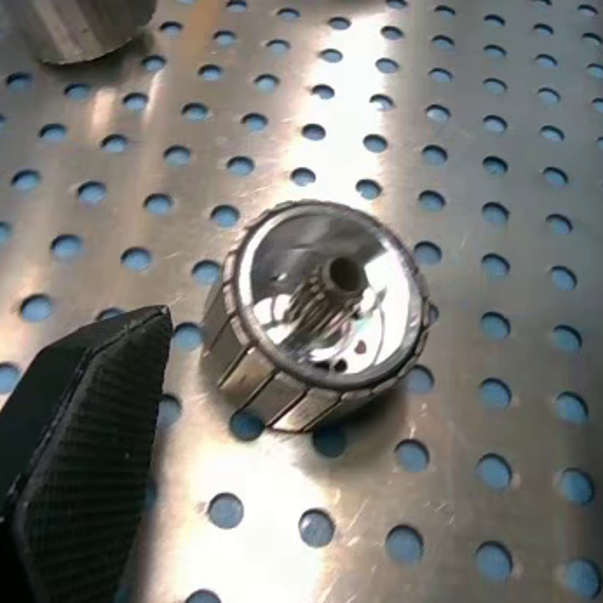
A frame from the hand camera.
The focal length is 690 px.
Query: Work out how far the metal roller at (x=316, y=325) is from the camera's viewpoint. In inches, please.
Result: 4.4 inches
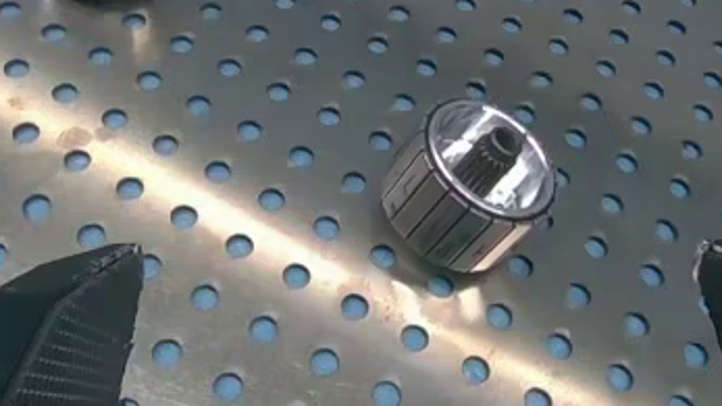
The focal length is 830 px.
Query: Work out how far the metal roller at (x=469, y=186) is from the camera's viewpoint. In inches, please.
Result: 8.0 inches
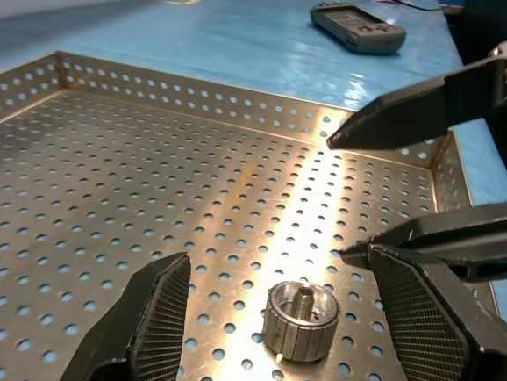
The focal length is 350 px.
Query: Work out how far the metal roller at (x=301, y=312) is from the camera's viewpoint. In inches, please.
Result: 6.6 inches
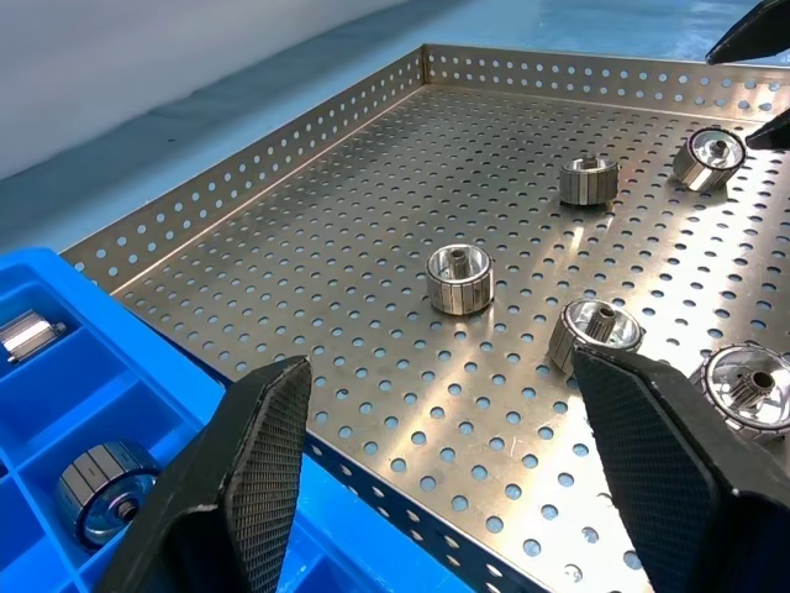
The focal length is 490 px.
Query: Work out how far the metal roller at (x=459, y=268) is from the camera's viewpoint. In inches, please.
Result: 11.0 inches
